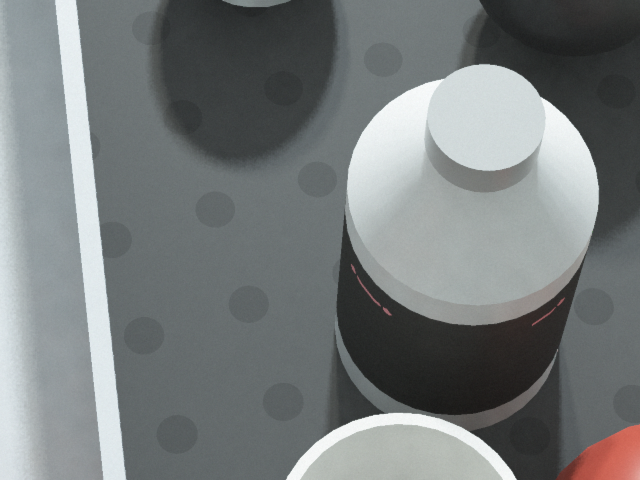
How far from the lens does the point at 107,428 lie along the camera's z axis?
0.725m

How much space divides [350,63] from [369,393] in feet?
0.369

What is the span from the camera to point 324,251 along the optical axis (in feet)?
2.720

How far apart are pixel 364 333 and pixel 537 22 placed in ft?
0.378

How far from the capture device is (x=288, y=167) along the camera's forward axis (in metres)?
0.840

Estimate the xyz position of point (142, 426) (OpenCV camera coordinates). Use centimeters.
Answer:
(-5.2, 5.5, 80.5)

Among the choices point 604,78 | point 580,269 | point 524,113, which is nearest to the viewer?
point 524,113

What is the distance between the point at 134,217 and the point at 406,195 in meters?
0.144

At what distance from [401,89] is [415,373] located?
11.8 cm

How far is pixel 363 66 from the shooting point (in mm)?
855

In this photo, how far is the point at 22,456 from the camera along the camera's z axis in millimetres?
797

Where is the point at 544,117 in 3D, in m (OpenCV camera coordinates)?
(0.057, -0.031, 0.692)

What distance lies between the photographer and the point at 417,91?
738mm

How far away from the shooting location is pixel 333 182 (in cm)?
83.9

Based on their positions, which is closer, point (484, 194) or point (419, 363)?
point (484, 194)

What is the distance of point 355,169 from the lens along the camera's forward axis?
2.393 feet

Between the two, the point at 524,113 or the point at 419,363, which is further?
the point at 419,363

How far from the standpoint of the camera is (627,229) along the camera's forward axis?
0.835 meters

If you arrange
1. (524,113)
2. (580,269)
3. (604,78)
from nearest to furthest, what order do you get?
(524,113) → (580,269) → (604,78)

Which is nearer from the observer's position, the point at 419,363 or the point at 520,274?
the point at 520,274

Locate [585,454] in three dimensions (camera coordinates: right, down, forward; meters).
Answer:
(0.073, 0.059, 0.749)

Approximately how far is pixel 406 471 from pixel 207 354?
0.110m

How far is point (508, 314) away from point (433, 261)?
0.094 ft
